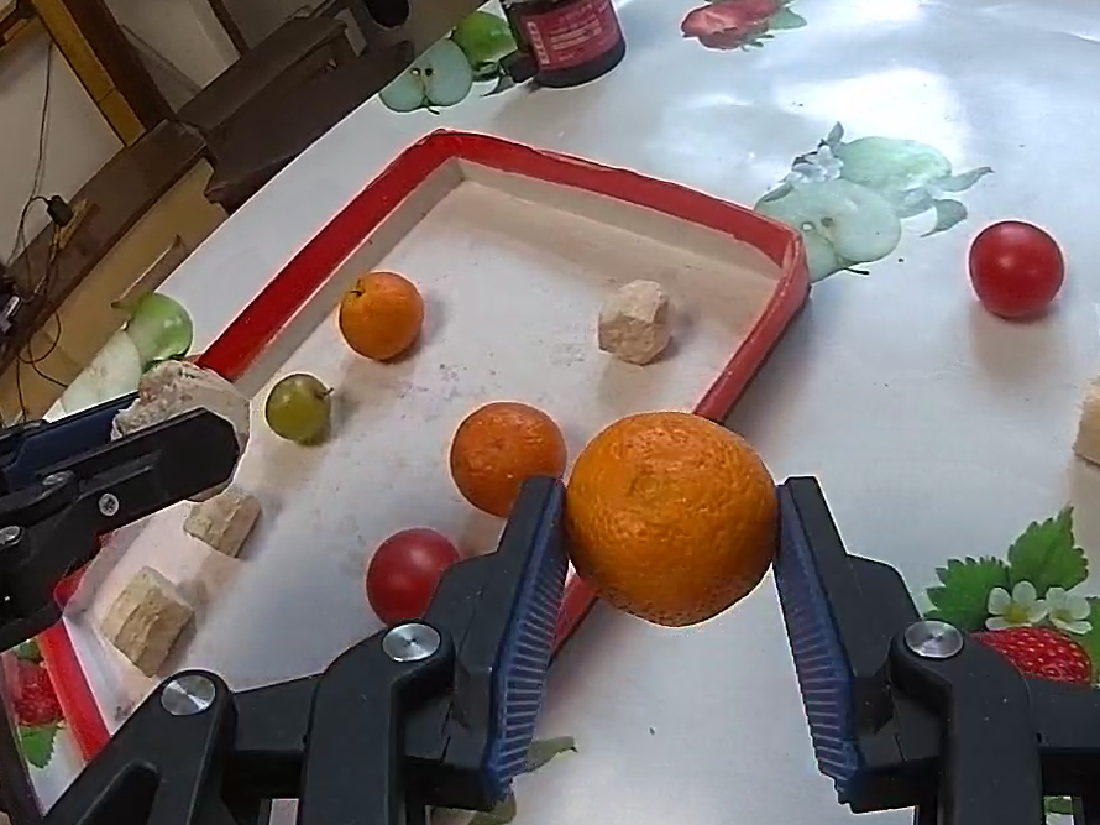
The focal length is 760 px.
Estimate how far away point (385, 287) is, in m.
0.286
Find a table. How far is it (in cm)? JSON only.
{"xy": [1077, 141], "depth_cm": 28.6}
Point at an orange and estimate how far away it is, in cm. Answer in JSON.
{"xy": [671, 533], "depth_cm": 11.1}
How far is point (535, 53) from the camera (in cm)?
39.8
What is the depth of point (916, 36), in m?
0.363
